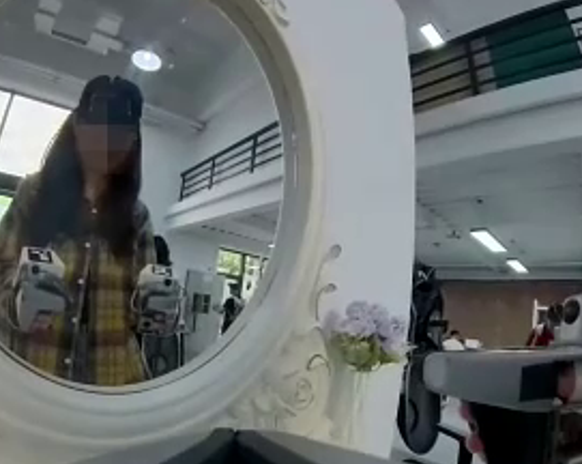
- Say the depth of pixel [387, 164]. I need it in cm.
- 72.6 cm
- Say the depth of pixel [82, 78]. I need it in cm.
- 31.7 cm
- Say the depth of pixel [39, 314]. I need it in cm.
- 25.5 cm
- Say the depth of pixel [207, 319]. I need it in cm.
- 38.6 cm
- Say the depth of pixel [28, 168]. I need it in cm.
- 26.8 cm
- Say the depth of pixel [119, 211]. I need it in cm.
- 33.5 cm
